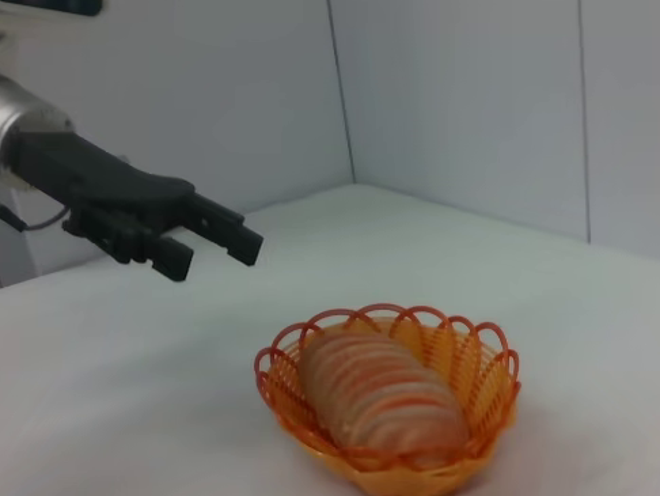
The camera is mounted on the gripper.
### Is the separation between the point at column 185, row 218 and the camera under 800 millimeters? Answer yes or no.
yes

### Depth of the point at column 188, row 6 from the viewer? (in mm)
Looks like 923 millimeters.

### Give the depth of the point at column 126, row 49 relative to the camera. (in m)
Around 0.901 meters.

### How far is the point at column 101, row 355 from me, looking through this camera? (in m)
It's roughly 0.657 meters from the lens.

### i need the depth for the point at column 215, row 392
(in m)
Roughly 0.565 meters from the viewpoint.

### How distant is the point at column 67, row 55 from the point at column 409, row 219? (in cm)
Roughly 39.8 centimeters.

